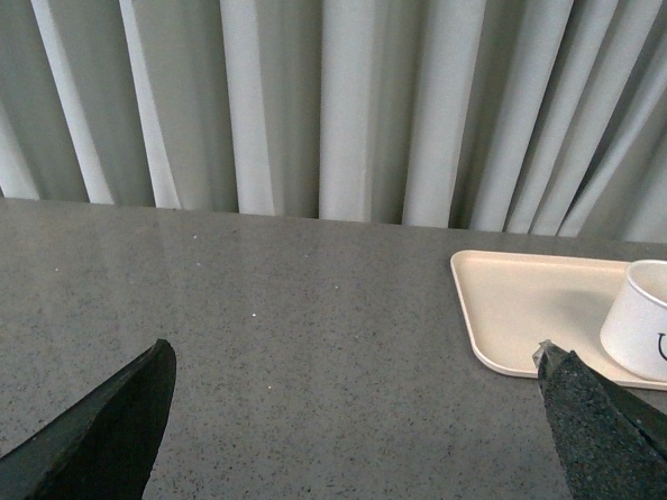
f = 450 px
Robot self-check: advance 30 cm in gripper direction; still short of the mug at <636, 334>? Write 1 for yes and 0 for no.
0
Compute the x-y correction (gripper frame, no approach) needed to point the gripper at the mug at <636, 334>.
right 28.2 cm, down 18.5 cm
